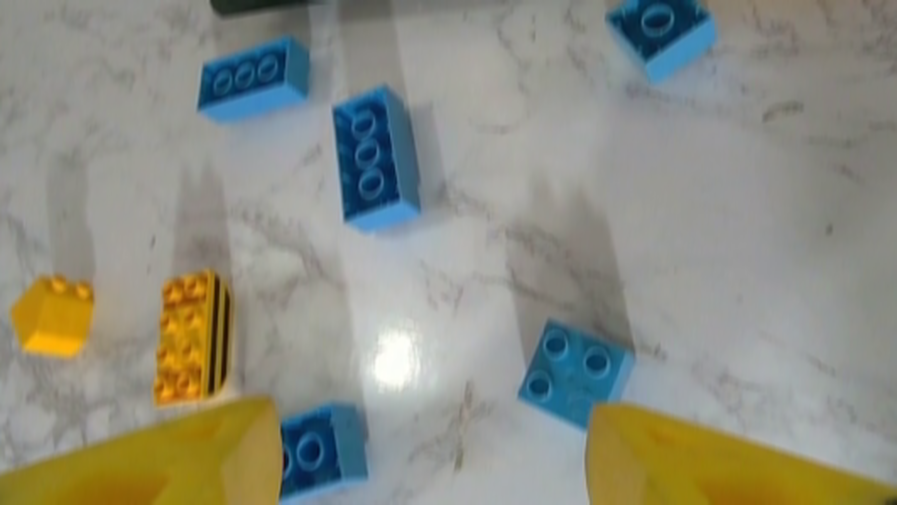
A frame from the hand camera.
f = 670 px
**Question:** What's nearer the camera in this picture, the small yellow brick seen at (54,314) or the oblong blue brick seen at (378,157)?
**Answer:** the oblong blue brick

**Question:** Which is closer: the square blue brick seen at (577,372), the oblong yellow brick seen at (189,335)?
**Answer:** the square blue brick

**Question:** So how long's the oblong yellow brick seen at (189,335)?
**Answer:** about 6.2 centimetres

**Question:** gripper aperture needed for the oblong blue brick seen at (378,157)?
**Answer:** about 3.8 centimetres

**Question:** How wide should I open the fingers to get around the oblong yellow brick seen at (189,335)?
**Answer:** about 3.6 centimetres

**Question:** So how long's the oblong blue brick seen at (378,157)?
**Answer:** about 7.0 centimetres

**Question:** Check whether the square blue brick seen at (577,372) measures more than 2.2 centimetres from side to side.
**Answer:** yes

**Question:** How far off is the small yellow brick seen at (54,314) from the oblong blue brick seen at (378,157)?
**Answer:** about 21.4 centimetres

